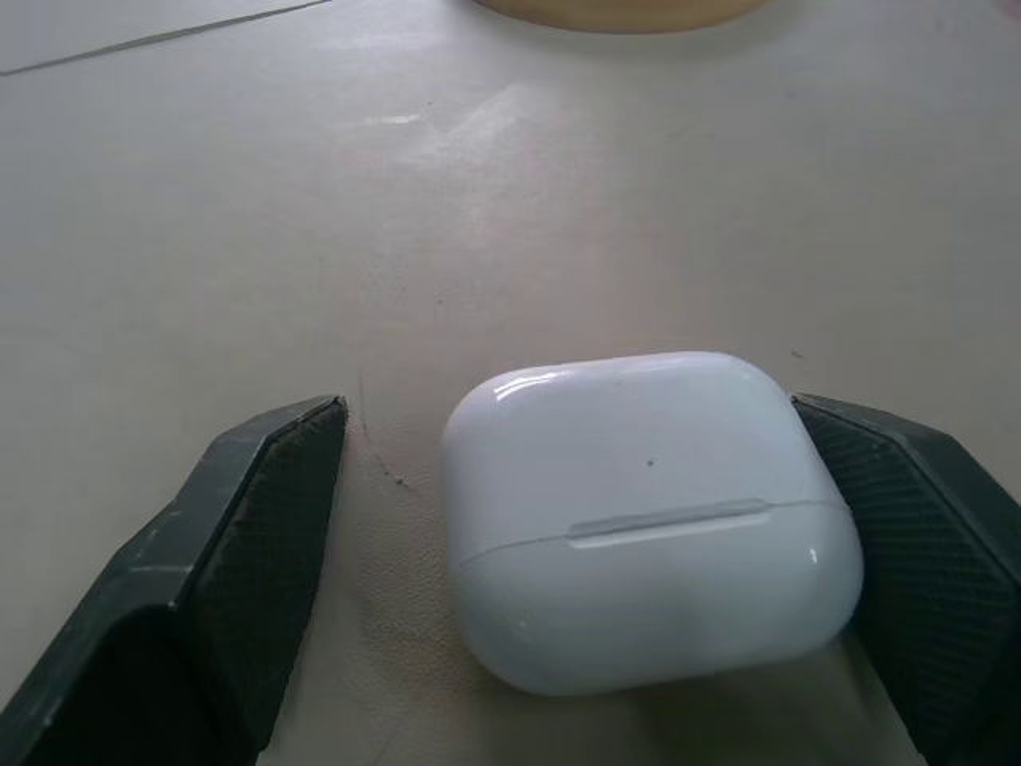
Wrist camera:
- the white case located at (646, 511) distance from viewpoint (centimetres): 7.6
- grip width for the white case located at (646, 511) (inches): 2.0
